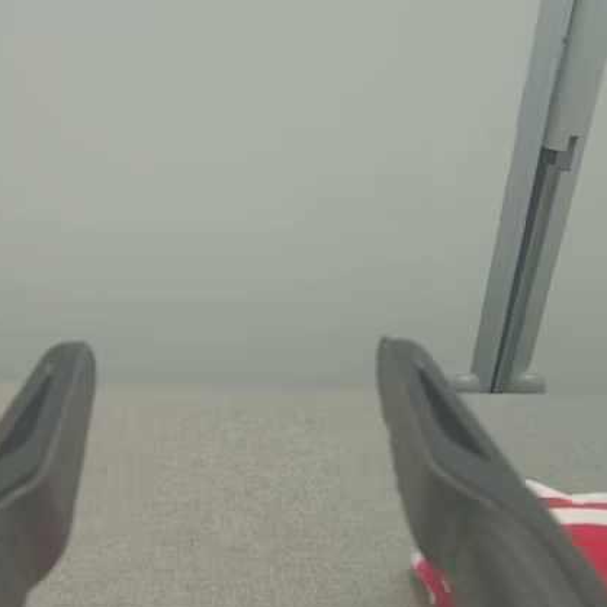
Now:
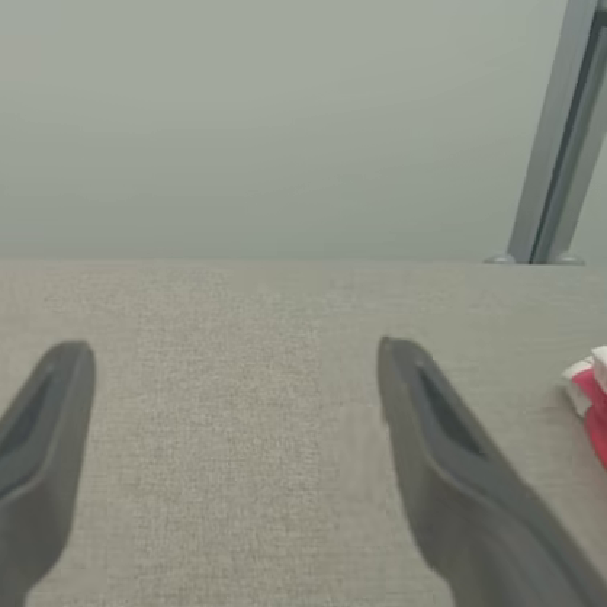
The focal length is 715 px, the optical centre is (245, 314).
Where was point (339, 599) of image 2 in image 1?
out of view
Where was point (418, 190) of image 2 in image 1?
[384, 312]
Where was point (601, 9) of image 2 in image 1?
[546, 147]
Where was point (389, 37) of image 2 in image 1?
[352, 173]
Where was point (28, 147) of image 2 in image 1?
[10, 272]
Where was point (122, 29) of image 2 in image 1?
[103, 166]
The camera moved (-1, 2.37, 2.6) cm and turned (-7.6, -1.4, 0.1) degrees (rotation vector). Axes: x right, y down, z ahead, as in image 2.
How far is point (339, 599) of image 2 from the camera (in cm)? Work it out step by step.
In image 1: out of view, so can't triangulate
Estimated depth ~ 22.2 cm
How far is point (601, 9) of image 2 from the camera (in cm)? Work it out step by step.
In image 1: (546, 147)
Lens distortion: too large to triangulate
Estimated depth ~ 65.7 cm
